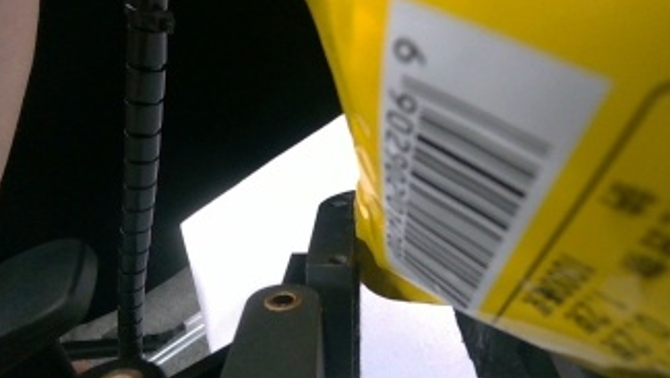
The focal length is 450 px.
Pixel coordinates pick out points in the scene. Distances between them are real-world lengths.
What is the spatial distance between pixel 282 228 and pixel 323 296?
27.6cm

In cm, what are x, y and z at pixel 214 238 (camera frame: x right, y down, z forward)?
(-10.1, 4.2, 38.5)

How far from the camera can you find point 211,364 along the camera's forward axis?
0.072 meters

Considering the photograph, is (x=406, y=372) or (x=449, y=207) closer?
(x=449, y=207)

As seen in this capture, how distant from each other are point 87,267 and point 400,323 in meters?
0.187

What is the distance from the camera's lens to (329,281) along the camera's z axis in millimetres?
82

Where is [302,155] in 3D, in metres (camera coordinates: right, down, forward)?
(-0.028, -0.030, 0.412)

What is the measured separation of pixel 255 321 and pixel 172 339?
4.449ft

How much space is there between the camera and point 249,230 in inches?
14.62

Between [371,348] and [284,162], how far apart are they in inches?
8.47

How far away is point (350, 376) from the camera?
84 mm

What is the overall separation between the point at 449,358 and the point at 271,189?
0.226m

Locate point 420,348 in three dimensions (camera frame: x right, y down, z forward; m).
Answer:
(0.046, 0.085, 0.233)

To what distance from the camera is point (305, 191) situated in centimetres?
37.3

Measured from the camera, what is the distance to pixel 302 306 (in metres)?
0.073

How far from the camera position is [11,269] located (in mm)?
285

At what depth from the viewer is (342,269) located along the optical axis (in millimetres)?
81

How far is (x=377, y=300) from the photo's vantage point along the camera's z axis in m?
0.267

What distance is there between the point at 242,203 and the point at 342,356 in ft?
1.080
